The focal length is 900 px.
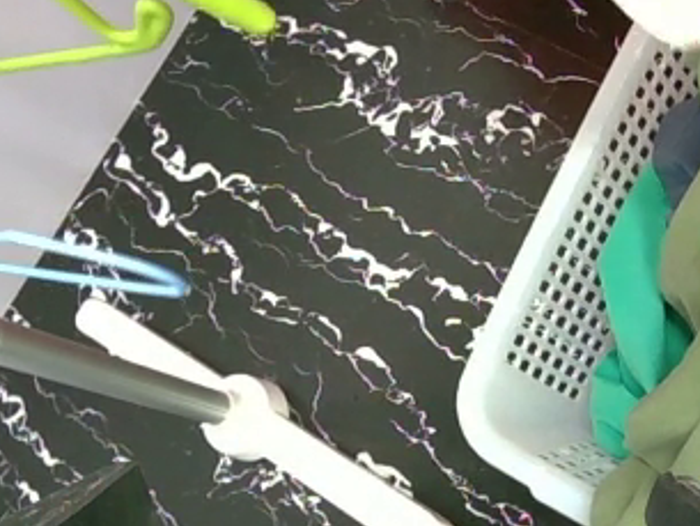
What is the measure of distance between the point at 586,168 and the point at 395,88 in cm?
24.1

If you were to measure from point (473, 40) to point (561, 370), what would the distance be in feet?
0.88

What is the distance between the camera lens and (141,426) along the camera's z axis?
0.70 m

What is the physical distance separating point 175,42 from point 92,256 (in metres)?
0.20

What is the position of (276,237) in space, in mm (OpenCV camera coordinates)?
(-54, -18, 689)

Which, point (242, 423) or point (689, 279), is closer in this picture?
point (689, 279)

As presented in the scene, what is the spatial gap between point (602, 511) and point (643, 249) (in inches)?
5.71

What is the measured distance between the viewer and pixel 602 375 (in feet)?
1.61

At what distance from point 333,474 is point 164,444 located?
16.7cm

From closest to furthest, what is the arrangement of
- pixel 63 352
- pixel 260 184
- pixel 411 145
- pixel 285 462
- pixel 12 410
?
1. pixel 63 352
2. pixel 285 462
3. pixel 411 145
4. pixel 260 184
5. pixel 12 410

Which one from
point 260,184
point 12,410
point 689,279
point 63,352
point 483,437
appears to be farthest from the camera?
point 12,410

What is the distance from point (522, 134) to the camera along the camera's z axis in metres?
0.61

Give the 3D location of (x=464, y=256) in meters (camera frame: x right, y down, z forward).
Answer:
(0.078, -0.004, 0.604)

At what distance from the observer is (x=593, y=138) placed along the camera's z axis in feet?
1.52

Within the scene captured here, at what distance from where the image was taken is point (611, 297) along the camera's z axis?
0.47m

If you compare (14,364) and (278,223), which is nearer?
(14,364)

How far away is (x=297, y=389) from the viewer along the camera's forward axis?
0.64 meters

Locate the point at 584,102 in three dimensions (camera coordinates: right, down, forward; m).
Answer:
(0.154, -0.104, 0.594)

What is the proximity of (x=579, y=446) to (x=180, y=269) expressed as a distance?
37.1cm

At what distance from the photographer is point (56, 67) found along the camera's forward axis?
0.74 metres

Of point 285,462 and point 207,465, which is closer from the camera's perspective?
point 285,462

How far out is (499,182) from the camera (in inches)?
23.91

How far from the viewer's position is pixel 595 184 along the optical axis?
47.8cm
